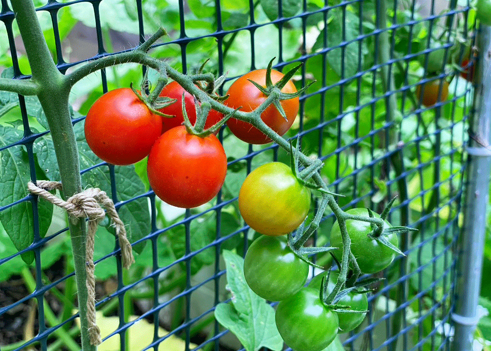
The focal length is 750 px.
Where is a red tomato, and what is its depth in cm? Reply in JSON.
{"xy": [186, 168], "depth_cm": 26.0}
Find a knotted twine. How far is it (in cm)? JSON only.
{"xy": [95, 215], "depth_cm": 30.1}
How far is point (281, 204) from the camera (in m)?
0.260
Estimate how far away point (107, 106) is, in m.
0.268
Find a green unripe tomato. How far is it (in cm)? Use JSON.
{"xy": [364, 243], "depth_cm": 29.7}
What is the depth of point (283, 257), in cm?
28.7
